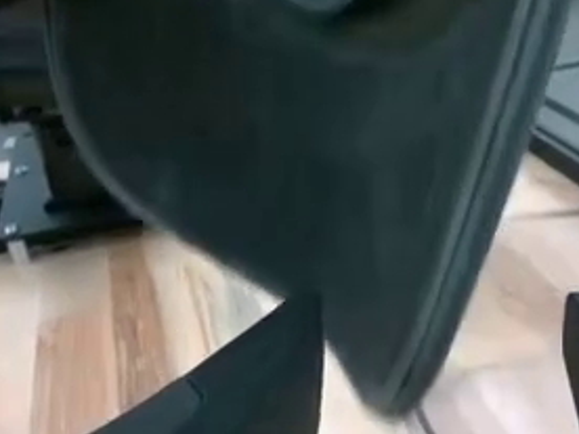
Point (154, 24) is how far from the camera?
Answer:
18.9 cm
Depth comparison between point (273, 286) and point (565, 430): which is farther?
Answer:
point (565, 430)
What's the camera's distance to point (529, 367)?
Answer:
35.5 cm
depth from camera for point (401, 258)
Answer:
14.1 cm
What is the distance between the camera and point (275, 3)?
Answer:
17.4 cm
What is the distance between point (154, 24) and point (273, 286), measured point to point?
Answer:
7.8 cm
